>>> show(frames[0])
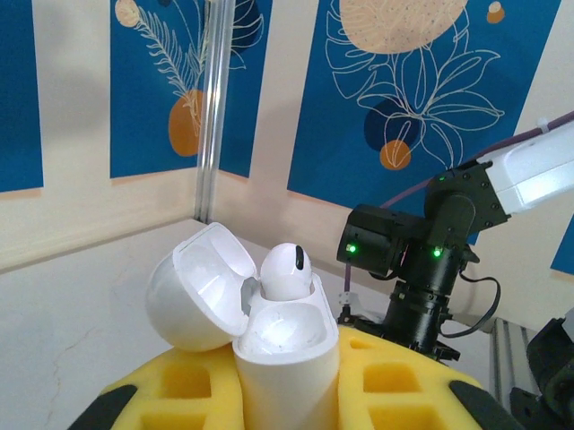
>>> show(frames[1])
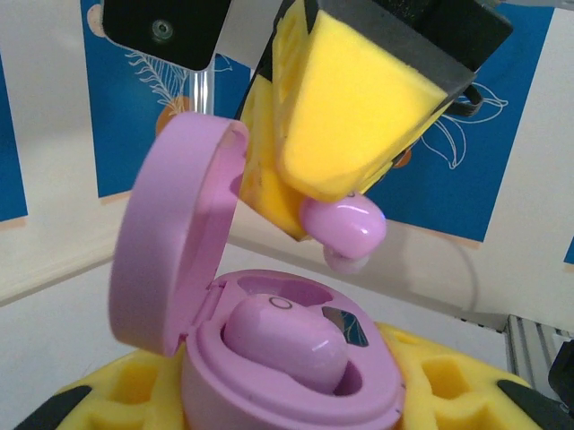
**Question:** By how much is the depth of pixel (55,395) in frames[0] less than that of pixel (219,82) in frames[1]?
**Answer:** 45.5cm

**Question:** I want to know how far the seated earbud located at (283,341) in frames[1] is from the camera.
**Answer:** 6.8cm

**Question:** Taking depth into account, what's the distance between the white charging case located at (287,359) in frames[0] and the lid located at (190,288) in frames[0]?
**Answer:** 2.1cm

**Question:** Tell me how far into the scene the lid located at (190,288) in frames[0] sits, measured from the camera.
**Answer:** 6.4cm

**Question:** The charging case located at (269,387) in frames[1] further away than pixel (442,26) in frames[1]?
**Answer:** no

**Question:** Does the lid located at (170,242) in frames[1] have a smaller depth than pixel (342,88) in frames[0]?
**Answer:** yes

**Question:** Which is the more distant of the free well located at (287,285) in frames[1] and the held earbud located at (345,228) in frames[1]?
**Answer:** the free well

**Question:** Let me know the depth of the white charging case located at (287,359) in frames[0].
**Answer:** 5.9cm

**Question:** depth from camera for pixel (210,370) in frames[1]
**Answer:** 6.6cm

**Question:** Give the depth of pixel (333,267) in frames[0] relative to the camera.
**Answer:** 82.6cm

